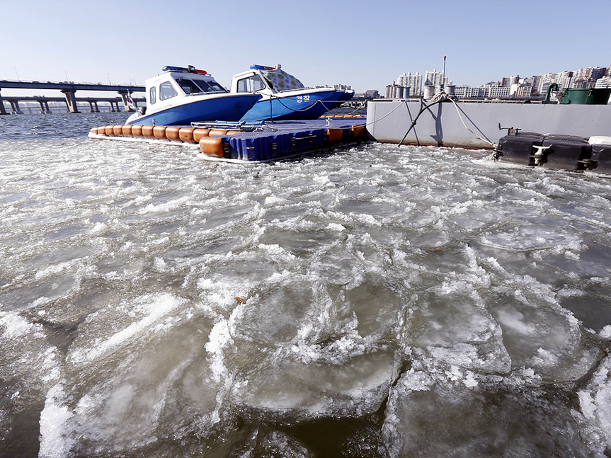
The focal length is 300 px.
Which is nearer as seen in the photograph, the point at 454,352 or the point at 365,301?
the point at 454,352

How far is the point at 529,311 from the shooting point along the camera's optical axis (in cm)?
226

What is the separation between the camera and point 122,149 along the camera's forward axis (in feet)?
37.3

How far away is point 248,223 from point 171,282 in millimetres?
1489

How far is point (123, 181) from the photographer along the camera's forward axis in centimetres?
655

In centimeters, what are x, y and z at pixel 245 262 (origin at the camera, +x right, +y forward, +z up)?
(-61, 312, -34)

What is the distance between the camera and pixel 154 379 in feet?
6.05

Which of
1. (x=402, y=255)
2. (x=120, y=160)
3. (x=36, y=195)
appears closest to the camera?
(x=402, y=255)

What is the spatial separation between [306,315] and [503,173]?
6206mm

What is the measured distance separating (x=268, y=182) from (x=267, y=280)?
3700mm

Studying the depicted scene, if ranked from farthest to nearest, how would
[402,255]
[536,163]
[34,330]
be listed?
[536,163] > [402,255] > [34,330]

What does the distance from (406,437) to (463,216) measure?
132 inches

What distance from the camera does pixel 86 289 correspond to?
8.97 feet

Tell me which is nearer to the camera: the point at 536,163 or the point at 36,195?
the point at 36,195

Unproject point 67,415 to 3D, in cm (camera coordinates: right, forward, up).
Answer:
(-126, 166, -99)

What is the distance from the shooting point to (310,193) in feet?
17.5

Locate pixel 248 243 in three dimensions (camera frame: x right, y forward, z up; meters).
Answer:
(-0.65, 3.53, -0.16)

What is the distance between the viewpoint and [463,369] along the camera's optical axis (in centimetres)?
180

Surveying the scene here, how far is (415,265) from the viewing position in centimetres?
291

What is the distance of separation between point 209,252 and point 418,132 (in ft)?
28.6

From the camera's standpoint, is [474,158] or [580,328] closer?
[580,328]

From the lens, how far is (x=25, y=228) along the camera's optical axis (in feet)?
13.4

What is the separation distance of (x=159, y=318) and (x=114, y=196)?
4041 millimetres
